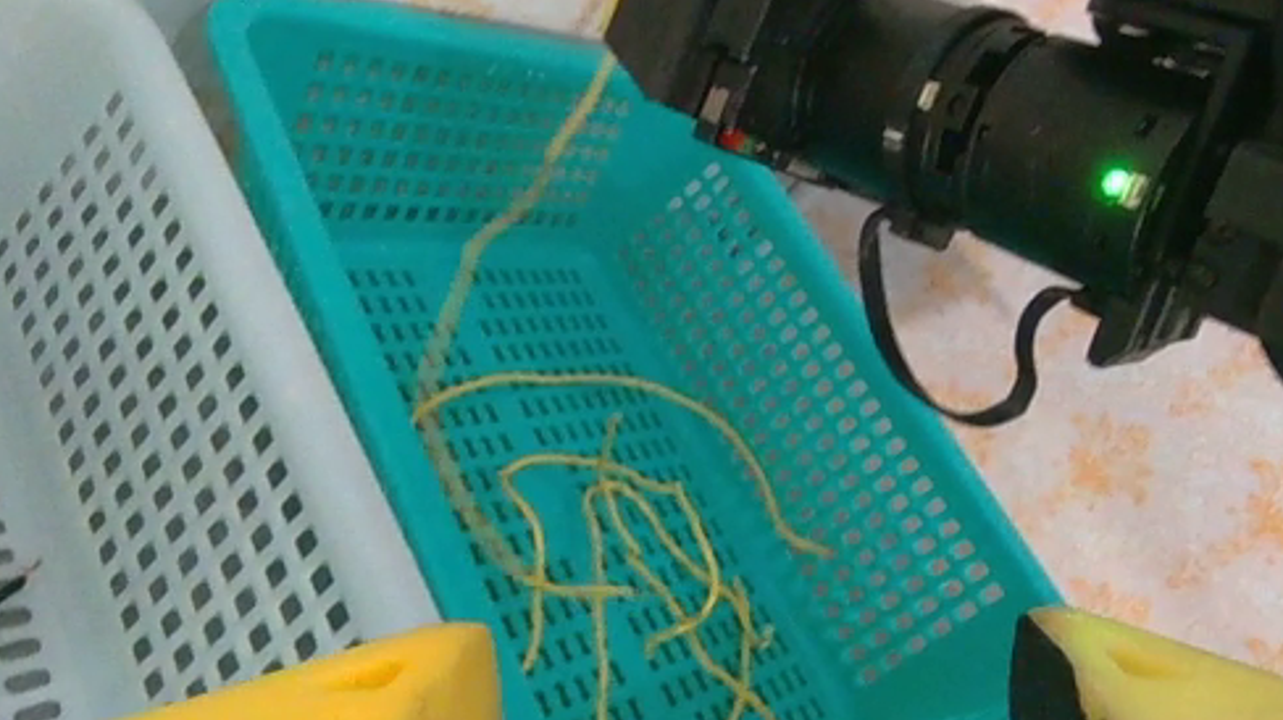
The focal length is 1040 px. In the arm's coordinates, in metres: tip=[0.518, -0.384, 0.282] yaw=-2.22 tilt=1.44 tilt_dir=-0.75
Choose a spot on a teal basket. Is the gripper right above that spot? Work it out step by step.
Teal basket: at (963, 521)
Where the gripper would land: below the image
Error right in the image ≈ 0.224 m
Error up in the image ≈ 0.244 m
Image right, in the arm's axes = (cos(yaw), sin(yaw)) = (cos(-2.22), sin(-2.22)) = (-0.605, -0.797)
Image up, in the arm's axes = (-sin(yaw), cos(yaw)) = (0.797, -0.605)
Move = error right * image right + error up * image up = 0.224 * (-0.605, -0.797) + 0.244 * (0.797, -0.605) = (0.059, -0.326) m
New position = tip + move = (0.518, -0.384) + (0.059, -0.326) = (0.577, -0.710) m
Length of the move = sqrt(0.059^2 + (-0.326)^2) = 0.331 m
Lined up (within 0.02 m)? 0.331 >= 0.02, so no
